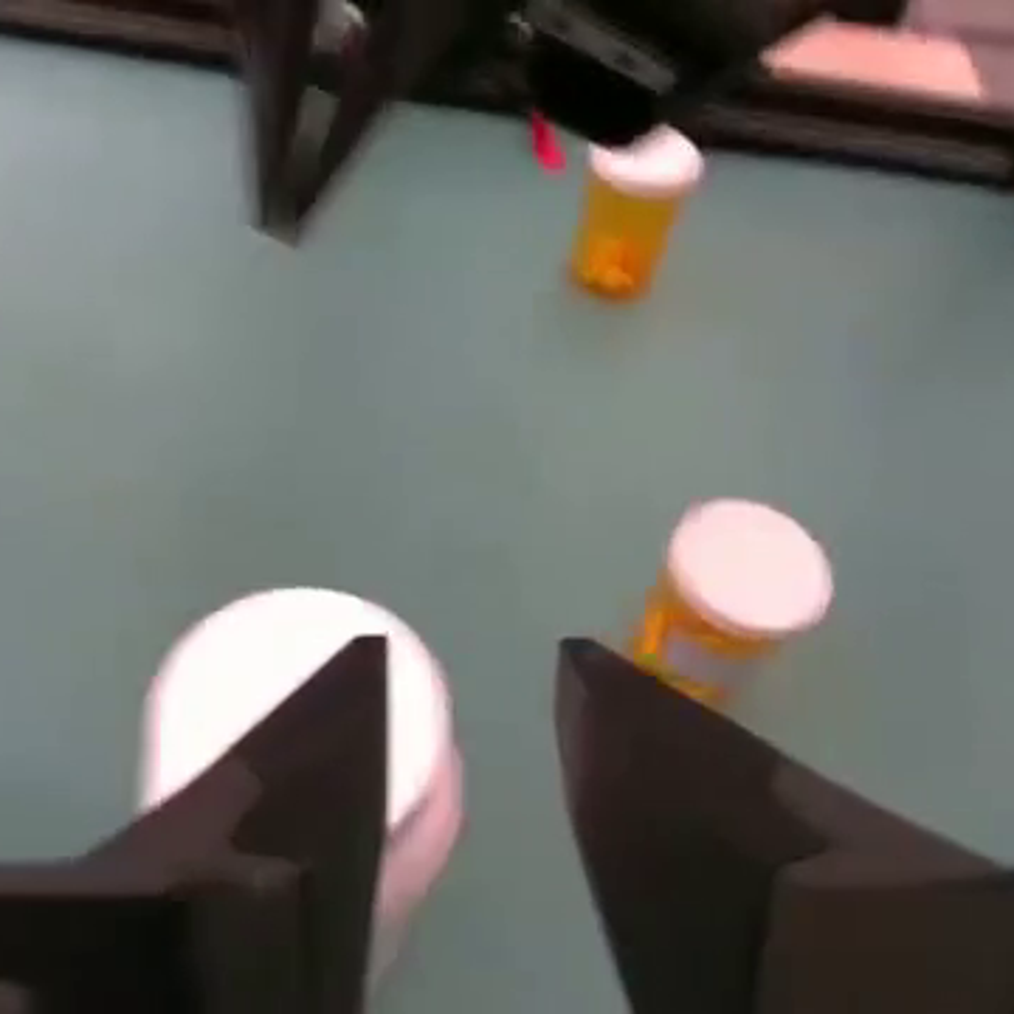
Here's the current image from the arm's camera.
**Can you tell whether the white cap near <745, 561> is broader than 2 cm?
a. Yes
b. No**
a

**Estimate the camera's range to the white cap near <745, 561>.
a. 26 cm
b. 15 cm
c. 47 cm**
a

